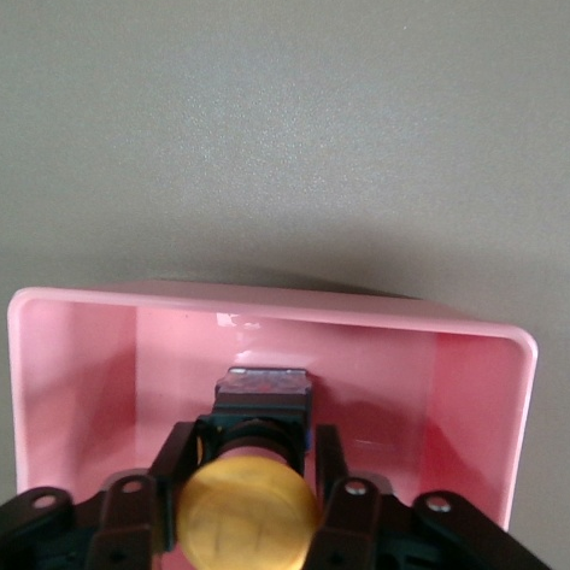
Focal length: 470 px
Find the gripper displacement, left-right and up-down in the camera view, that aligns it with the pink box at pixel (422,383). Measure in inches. 2.7 inches right / 0.5 inches up
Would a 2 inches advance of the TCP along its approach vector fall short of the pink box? no
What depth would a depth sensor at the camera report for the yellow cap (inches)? ~4.9 inches
